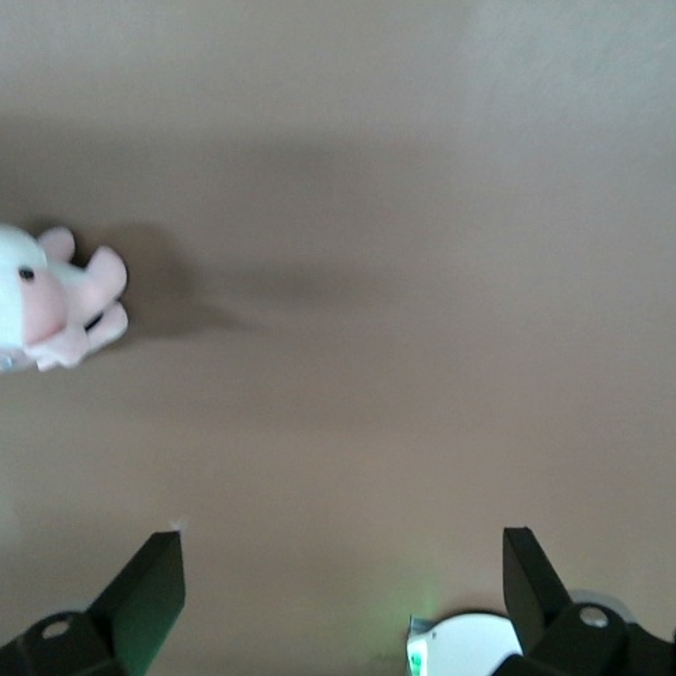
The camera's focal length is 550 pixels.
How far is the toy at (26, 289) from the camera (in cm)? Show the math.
Actual size ~ 10.4 cm
Opposite edges: (26, 234), (26, 366)
Size in the image = 366 - 234 = 132 px
Distance from the camera = focal length * actual size / size in the image = 550 * 10.4 / 132 = 43.3 cm
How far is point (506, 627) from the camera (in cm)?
65.5
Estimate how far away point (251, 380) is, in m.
0.569
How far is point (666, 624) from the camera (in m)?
0.645
